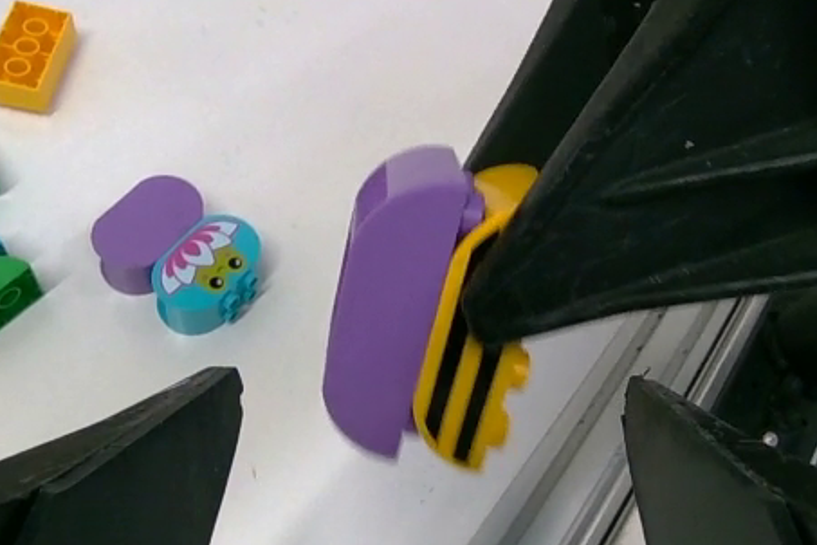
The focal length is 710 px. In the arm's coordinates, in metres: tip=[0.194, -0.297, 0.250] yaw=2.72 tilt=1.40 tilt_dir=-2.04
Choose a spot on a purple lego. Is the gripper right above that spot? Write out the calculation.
Purple lego: at (417, 204)
Where the gripper would land: (427, 390)
Error right in the image ≈ -0.011 m
Error up in the image ≈ 0.022 m
Image right, in the arm's axes = (cos(yaw), sin(yaw)) = (cos(2.72), sin(2.72)) = (-0.912, 0.409)
Image up, in the arm's axes = (-sin(yaw), cos(yaw)) = (-0.409, -0.912)
Move = error right × image right + error up × image up = -0.011 × (-0.912, 0.409) + 0.022 × (-0.409, -0.912) = (0.001, -0.025) m
New position = tip + move = (0.194, -0.297) + (0.001, -0.025) = (0.195, -0.322) m
Length of the move = √(0.001² + (-0.025)²) = 0.025 m
Lined up (within 0.02 m)? 0.025 ≥ 0.02, so no
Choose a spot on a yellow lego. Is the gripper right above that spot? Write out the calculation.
Yellow lego: at (26, 65)
Where the gripper would land: (427, 390)
Error right in the image ≈ -0.192 m
Error up in the image ≈ 0.259 m
Image right, in the arm's axes = (cos(yaw), sin(yaw)) = (cos(2.72), sin(2.72)) = (-0.912, 0.409)
Image up, in the arm's axes = (-sin(yaw), cos(yaw)) = (-0.409, -0.912)
Move = error right × image right + error up × image up = -0.192 × (-0.912, 0.409) + 0.259 × (-0.409, -0.912) = (0.069, -0.315) m
New position = tip + move = (0.194, -0.297) + (0.069, -0.315) = (0.263, -0.612) m
Length of the move = √(0.069² + (-0.315)²) = 0.322 m
Lined up (within 0.02 m)? 0.322 ≥ 0.02, so no
